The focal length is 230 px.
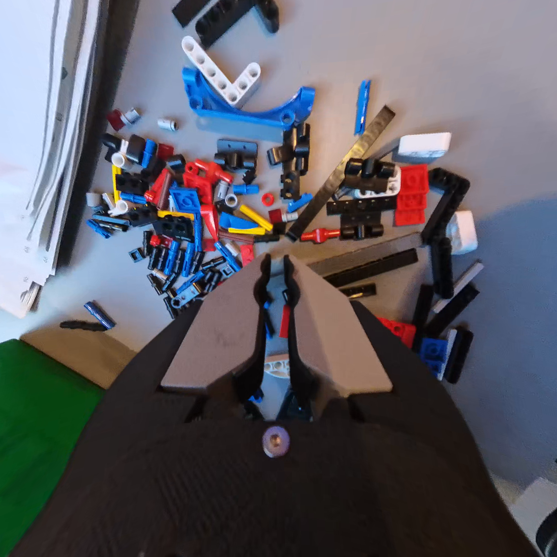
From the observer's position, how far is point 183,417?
58 mm

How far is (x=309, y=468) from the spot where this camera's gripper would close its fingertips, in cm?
11.9

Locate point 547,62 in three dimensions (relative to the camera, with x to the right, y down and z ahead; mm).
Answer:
(139, -112, 121)

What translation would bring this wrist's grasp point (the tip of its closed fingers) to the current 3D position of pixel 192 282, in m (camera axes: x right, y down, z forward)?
(-0.057, 0.018, 0.003)

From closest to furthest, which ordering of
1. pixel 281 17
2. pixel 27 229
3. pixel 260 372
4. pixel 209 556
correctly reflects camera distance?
pixel 209 556
pixel 260 372
pixel 281 17
pixel 27 229

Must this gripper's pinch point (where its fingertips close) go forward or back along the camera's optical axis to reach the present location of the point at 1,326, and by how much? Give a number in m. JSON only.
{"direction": "forward", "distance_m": 0.028}

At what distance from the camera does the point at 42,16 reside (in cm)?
10.5

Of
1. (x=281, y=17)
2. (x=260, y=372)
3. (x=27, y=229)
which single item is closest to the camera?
(x=260, y=372)

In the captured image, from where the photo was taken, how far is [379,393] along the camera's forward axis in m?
0.06

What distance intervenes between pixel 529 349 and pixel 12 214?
348 mm

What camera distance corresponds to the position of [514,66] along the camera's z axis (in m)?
0.12

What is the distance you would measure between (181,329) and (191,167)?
105 millimetres

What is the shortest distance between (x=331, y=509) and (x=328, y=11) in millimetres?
197

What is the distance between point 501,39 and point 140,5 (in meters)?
0.19

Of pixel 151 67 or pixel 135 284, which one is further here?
pixel 135 284

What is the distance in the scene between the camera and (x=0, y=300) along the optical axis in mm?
171

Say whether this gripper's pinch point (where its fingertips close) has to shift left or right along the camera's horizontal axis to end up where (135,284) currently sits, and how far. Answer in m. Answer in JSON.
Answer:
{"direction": "left", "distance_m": 0.101}

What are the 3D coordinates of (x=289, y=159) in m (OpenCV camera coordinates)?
(0.006, -0.068, 0.134)

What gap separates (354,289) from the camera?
154mm

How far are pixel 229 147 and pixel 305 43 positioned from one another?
0.07m

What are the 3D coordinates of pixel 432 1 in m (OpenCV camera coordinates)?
(0.078, -0.140, 0.118)

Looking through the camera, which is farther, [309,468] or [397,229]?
[397,229]

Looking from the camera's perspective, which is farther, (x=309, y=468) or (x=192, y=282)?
(x=192, y=282)

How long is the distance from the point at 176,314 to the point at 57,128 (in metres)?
0.12

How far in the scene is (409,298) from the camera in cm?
15.6

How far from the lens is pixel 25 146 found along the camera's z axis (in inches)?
5.14

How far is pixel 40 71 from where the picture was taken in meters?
0.12
